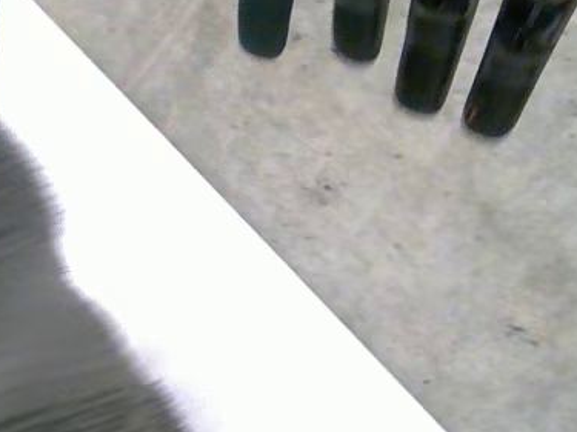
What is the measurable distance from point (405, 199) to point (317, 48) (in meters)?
0.152

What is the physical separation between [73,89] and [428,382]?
410mm

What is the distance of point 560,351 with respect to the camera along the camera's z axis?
1.678ft

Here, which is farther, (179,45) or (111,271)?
(179,45)

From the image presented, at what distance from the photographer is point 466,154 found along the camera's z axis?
519 millimetres

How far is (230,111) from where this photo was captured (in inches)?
22.52

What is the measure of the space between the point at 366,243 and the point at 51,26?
0.373 m

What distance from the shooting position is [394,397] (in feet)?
1.710

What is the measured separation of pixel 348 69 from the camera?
538 millimetres

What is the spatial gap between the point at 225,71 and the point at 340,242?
19.1 cm

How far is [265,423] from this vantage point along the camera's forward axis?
38.1cm

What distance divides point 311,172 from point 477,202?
144 millimetres

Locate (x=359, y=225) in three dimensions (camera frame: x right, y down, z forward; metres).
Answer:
(0.062, 0.009, 0.548)

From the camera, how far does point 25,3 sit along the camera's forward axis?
0.594 m

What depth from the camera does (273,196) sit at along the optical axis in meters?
0.568

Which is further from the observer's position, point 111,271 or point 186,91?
point 186,91

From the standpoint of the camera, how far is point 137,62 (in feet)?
1.946

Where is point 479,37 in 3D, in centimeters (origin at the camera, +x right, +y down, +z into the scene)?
(15.2, -14.2, 50.6)

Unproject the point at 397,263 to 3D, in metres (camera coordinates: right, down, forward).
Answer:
(0.096, 0.043, 0.543)

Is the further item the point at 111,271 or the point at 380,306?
the point at 380,306

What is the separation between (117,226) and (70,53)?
0.239 metres
